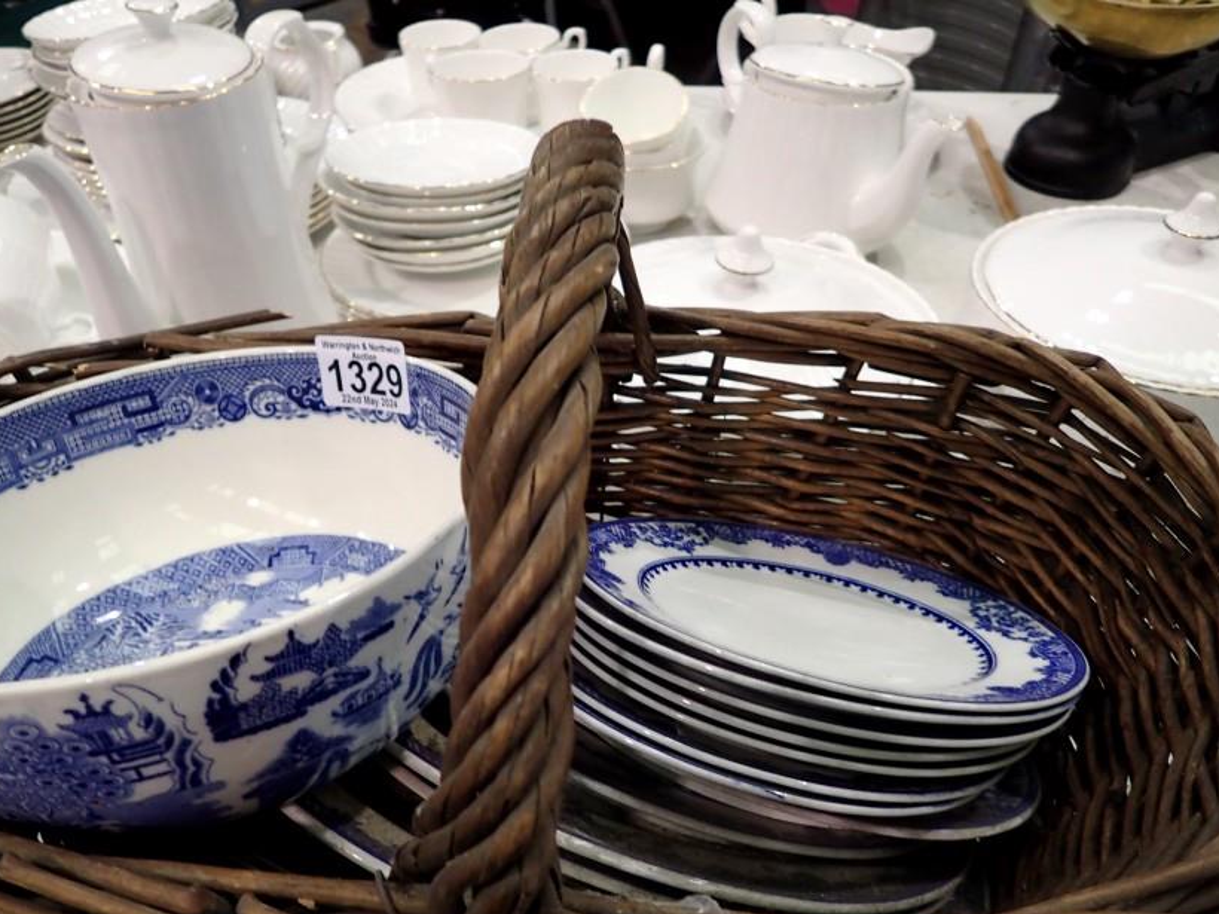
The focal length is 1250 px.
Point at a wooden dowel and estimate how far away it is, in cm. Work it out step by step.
Location: (992, 171)
Edges: (969, 116), (1013, 220)
Size in pixels = sqrt((1013 - 969)**2 + (220 - 116)**2) = 113 px
Actual size ~ 7.1 cm
Distance from the camera = focal length * actual size / size in pixels = 1250 * 7.1 / 113 = 78.5 cm
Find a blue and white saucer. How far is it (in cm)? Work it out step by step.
Location: (830, 617)
Edges: (589, 555), (1088, 675)
Size in pixels = sqrt((1088 - 589)**2 + (675 - 555)**2) = 513 px
Actual size ~ 18.0 cm
Distance from the camera = focal length * actual size / size in pixels = 1250 * 18.0 / 513 = 43.9 cm
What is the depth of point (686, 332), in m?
0.440
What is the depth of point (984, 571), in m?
0.468
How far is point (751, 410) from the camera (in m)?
0.456
